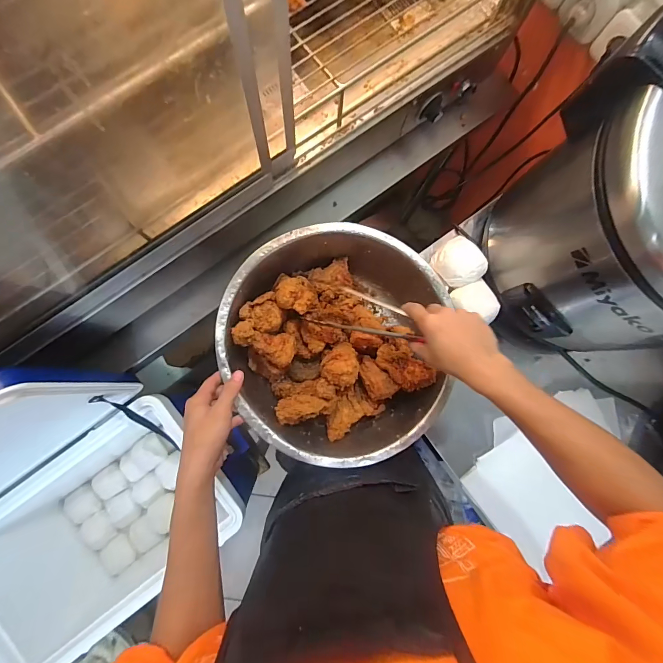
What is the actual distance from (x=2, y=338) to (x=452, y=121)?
2.939 feet

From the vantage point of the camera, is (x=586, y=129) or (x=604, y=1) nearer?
(x=586, y=129)

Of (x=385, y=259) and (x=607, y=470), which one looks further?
(x=385, y=259)

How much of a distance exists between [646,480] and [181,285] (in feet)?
2.35

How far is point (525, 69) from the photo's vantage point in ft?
2.58

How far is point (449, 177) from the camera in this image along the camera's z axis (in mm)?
1133

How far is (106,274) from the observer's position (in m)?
0.51

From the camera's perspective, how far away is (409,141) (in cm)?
79.1

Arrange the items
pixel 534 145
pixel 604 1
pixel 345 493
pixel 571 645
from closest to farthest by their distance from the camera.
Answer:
pixel 571 645 → pixel 345 493 → pixel 604 1 → pixel 534 145

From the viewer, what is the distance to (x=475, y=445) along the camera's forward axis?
688 millimetres

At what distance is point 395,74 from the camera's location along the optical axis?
1.995ft

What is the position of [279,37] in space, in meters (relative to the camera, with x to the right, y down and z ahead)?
(-0.050, -0.283, 0.349)

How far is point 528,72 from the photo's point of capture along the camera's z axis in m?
0.78

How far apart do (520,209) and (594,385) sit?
0.37 meters

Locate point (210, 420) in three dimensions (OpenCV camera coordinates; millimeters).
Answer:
(-148, 109, 444)

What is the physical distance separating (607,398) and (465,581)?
0.64 m

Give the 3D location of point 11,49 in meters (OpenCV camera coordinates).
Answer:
(-0.323, -0.285, 0.365)

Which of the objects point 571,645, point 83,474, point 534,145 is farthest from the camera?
point 83,474

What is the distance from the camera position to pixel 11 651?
64.2 cm

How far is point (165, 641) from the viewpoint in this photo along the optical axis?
368 mm

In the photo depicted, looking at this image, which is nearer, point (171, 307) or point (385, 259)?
point (171, 307)

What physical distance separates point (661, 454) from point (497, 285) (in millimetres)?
440

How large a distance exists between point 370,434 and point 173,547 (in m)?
0.33
